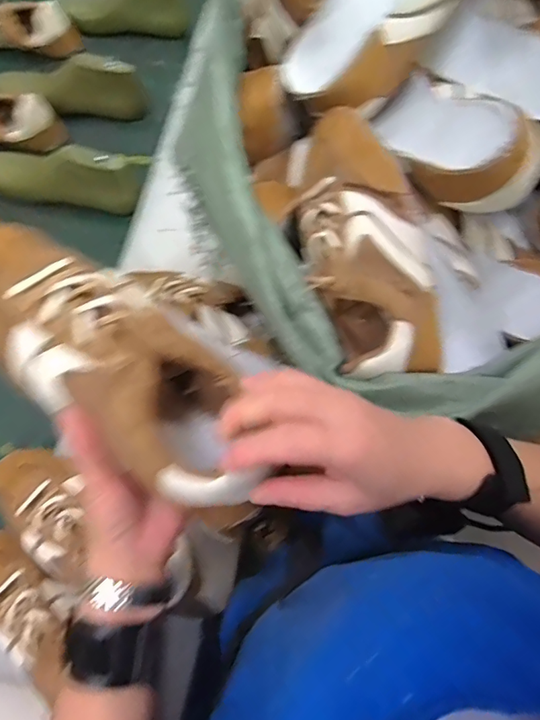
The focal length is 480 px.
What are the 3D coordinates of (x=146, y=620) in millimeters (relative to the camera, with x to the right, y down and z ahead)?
(-77, 163, 303)

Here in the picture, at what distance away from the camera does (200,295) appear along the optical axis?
1.987 ft

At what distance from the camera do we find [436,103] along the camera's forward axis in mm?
472

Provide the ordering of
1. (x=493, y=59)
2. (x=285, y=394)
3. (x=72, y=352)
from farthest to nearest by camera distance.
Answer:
(x=493, y=59) > (x=72, y=352) > (x=285, y=394)

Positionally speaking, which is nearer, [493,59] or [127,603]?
[127,603]

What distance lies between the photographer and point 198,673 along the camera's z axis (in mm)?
279

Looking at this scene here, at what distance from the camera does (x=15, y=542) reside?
1.689 feet

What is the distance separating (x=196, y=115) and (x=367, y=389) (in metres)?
0.296

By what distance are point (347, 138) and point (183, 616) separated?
397 mm

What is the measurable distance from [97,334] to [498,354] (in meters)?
0.349

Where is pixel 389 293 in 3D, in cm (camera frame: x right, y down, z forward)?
(10.4, -5.8, 42.0)

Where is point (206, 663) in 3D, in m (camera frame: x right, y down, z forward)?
(-0.037, 0.176, 0.280)

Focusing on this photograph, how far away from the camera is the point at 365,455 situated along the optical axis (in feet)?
0.831

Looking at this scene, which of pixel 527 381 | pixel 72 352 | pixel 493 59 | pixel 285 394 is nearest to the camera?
pixel 285 394

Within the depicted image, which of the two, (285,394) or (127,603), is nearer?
(285,394)

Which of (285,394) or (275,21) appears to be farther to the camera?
(275,21)

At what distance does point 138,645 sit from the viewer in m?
0.297

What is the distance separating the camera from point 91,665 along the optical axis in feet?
0.932

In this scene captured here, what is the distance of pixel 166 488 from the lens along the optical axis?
0.276m

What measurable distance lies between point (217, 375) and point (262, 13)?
0.353m

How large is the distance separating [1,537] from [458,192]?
56.8cm

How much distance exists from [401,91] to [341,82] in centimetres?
8.3

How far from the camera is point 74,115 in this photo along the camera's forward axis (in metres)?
0.882
